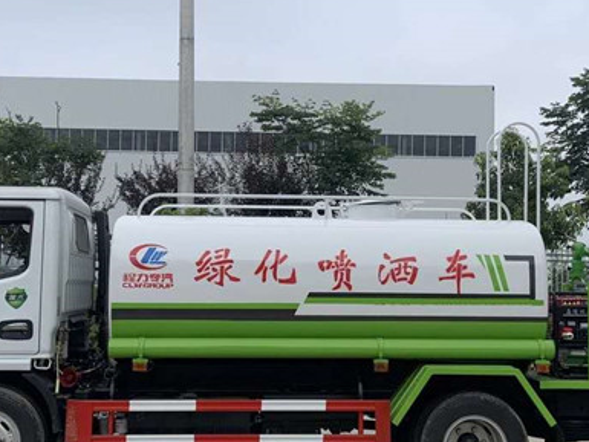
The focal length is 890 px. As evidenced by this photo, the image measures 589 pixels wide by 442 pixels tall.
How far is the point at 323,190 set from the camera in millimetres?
18876

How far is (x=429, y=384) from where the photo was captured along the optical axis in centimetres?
733

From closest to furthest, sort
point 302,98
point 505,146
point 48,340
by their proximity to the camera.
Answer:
point 48,340 → point 505,146 → point 302,98

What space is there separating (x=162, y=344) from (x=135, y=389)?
638 mm

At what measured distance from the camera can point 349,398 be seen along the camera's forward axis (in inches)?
299

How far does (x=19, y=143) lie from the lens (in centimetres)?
1868

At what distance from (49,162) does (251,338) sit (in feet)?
42.0

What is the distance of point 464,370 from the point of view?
7133 mm

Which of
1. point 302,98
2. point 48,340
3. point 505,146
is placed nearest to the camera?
point 48,340

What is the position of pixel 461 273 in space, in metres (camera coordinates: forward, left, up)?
(7.17, -1.34, -0.42)

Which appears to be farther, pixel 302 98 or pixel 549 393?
pixel 302 98

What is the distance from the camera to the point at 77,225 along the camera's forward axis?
7855mm

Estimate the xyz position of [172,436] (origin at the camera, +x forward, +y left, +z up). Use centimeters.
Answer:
(725, 100, -177)

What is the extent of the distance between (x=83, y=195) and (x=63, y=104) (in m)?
26.6

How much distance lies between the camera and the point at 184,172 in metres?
12.9

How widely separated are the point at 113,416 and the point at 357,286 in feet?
7.36

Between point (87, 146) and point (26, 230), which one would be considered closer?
point (26, 230)

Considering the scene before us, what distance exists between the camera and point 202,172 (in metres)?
19.8

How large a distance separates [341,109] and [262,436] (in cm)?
1338

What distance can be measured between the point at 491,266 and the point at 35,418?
383 cm

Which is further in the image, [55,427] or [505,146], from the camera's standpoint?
[505,146]

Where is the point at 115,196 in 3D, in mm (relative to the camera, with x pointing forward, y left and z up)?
(21194, 4234, 571)

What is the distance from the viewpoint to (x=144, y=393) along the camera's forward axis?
7469 millimetres
